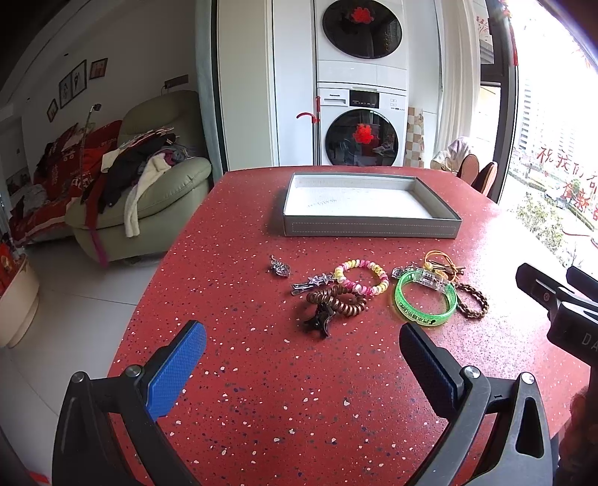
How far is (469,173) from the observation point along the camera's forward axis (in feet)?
2.880

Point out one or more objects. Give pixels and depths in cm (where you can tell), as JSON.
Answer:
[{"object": "small silver pendant", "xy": [279, 266], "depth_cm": 28.0}, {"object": "green bangle", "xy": [425, 301]}, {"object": "grey tray", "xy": [370, 228], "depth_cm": 32.4}, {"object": "red speckled table", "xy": [262, 393], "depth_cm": 16.2}, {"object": "pink-and-yellow bead bracelet", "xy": [361, 277]}, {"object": "brown coil hair tie", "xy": [336, 304]}]

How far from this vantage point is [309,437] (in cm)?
13.1

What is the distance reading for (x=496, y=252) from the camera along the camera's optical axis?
296mm

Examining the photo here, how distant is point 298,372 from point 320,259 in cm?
15.7

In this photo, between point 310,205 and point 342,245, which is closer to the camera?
point 342,245

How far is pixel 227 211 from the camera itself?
1.420ft

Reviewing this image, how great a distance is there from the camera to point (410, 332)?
0.094 meters

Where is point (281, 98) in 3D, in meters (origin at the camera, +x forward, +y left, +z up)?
(1.213, 0.126, 0.991)

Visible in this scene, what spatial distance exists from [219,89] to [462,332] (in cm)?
134.1

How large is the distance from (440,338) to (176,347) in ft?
0.735

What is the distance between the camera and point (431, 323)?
0.654 feet

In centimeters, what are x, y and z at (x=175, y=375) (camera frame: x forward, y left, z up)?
(7.3, 5.0, -4.8)

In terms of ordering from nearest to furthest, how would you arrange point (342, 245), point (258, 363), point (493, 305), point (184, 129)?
point (258, 363)
point (493, 305)
point (342, 245)
point (184, 129)

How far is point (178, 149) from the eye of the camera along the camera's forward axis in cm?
108.2

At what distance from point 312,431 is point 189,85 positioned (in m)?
2.284

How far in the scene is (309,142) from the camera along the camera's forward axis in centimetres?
139.6

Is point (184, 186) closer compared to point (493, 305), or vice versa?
point (493, 305)
